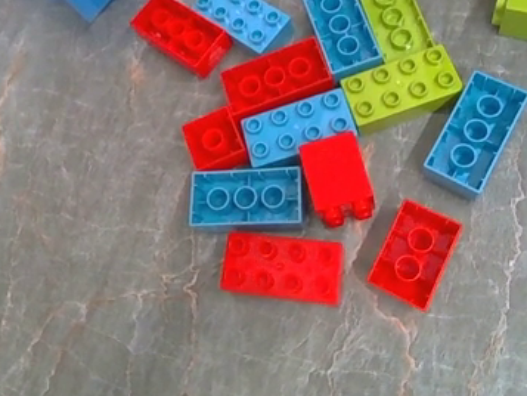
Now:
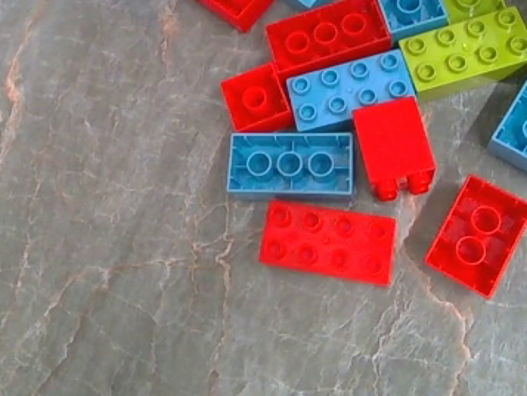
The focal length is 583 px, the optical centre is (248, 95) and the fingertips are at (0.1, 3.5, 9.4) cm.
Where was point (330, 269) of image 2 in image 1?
[284, 293]
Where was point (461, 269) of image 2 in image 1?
[400, 286]
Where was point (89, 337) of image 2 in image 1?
[69, 369]
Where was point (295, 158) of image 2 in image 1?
[250, 192]
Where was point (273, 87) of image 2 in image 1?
[229, 128]
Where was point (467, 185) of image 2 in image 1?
[403, 209]
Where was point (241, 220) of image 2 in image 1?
[206, 252]
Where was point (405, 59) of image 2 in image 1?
[346, 97]
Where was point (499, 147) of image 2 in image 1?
[431, 172]
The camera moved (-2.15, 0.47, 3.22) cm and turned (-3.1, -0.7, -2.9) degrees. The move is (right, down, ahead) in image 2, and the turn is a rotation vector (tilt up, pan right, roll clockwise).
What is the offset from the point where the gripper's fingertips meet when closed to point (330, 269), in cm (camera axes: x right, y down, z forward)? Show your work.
In image 1: (284, 293)
Lens distortion: small
With the camera's turn undone = (284, 293) rotated by (3.1, 0.7, 2.9) degrees = (281, 260)
Shift in x = 281 - 330 = -49 px
Pixels from centre = 281 - 248 = 33 px
Depth = (focal length * move right - pixels from centre * move ahead) / shift = (583 * (-2.15) - 33 * 3.22) / (-49) = (-1253.45 - 106.26) / (-49) = -1359.71 / (-49) = 27.7 cm
Right of the camera = (x - centre x) * depth / focal length = (330 - 248) * 27.7 / 583 = 3.9 cm
Down from the camera = (y - centre y) * depth / focal length = (269 - 95) * 27.7 / 583 = 8.3 cm
Offset = (right, down, depth) - fingertips = (3.9, 8.3, 27.7) - (0.1, 3.5, 9.4) = (3.8, 4.8, 18.3) cm
Between the fingers? no
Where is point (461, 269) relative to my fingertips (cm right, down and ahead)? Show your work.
In image 1: (400, 286)
Lens distortion: small
With the camera's turn undone = (400, 286) rotated by (3.1, 0.7, 2.9) degrees = (396, 260)
Shift in x = 396 - 461 = -65 px
Pixels from centre = 396 - 248 = 148 px
Depth = (focal length * move right - pixels from centre * move ahead) / shift = (583 * (-2.15) - 148 * 3.22) / (-65) = (-1253.45 - 476.56) / (-65) = -1730.01 / (-65) = 26.6 cm
Right of the camera = (x - centre x) * depth / focal length = (461 - 248) * 26.6 / 583 = 9.7 cm
Down from the camera = (y - centre y) * depth / focal length = (269 - 95) * 26.6 / 583 = 7.9 cm
Offset = (right, down, depth) - fingertips = (9.7, 7.9, 26.6) - (0.1, 3.5, 9.4) = (9.6, 4.4, 17.2) cm
Between the fingers? no
